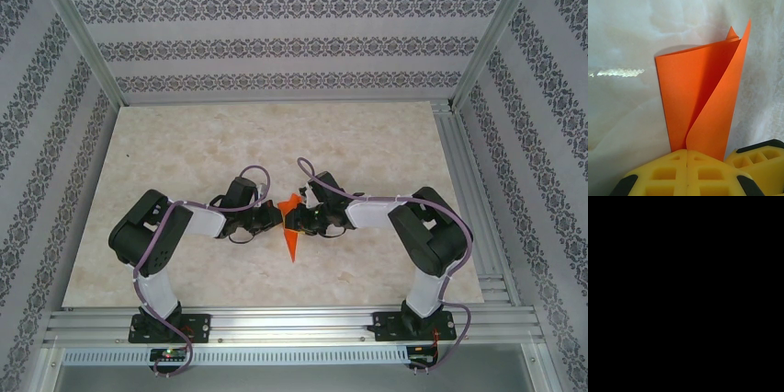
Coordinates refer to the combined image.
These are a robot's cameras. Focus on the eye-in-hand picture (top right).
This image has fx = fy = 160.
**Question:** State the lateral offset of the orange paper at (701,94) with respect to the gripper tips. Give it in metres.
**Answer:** 0.008 right

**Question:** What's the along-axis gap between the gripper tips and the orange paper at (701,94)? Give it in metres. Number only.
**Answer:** 0.016

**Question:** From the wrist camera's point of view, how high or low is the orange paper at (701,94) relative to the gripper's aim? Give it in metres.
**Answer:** 0.034 up

